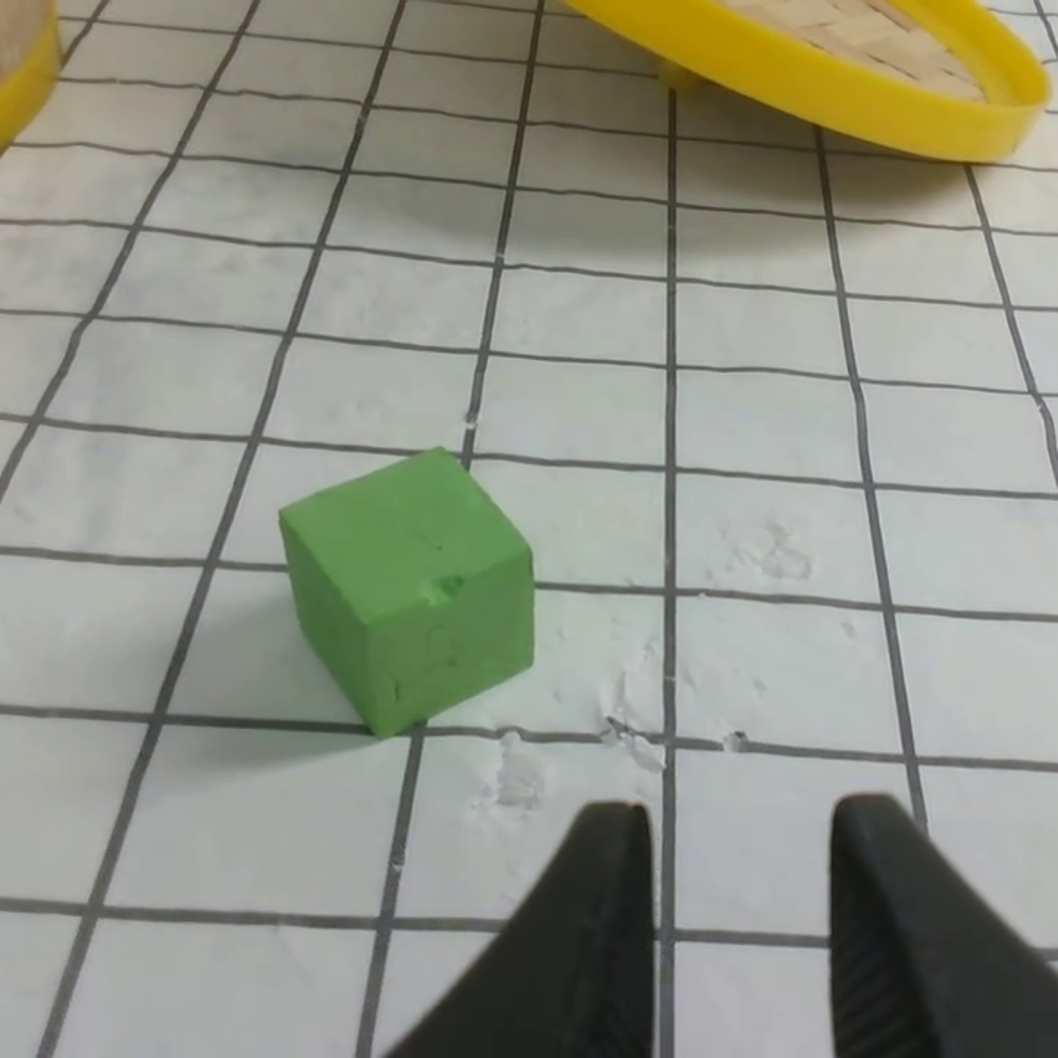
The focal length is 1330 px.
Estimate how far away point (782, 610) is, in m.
0.286
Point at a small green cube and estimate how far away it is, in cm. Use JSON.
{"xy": [404, 548], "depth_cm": 23.8}
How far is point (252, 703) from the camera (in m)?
0.255
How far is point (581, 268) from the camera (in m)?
0.370
